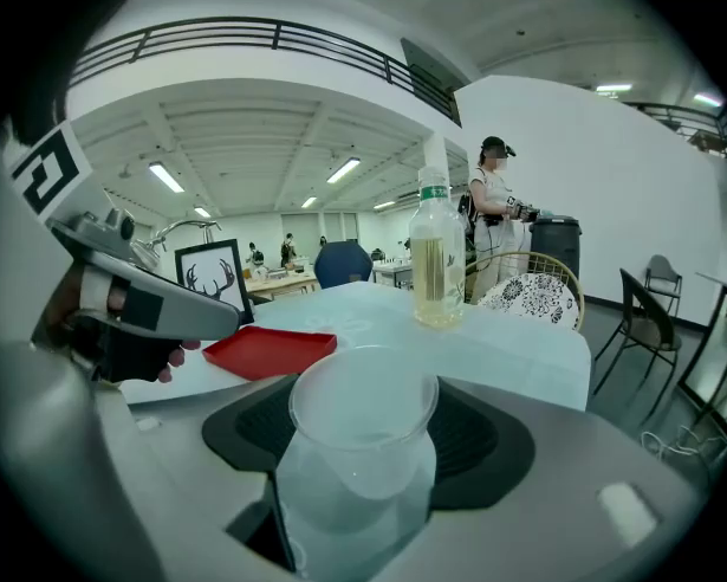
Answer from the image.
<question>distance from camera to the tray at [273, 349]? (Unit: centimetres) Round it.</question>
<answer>Close to 24 centimetres.</answer>
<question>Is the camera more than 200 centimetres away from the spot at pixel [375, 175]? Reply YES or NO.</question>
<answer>YES.</answer>
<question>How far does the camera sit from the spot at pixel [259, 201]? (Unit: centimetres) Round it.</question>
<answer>445 centimetres, roughly.</answer>
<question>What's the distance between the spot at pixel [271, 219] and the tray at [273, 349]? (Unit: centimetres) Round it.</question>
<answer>Straight line: 581 centimetres.</answer>
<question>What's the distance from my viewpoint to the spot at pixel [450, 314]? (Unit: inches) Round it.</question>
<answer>10 inches.</answer>
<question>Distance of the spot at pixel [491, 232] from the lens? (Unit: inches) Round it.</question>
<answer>The spot at pixel [491, 232] sits about 44 inches away.</answer>
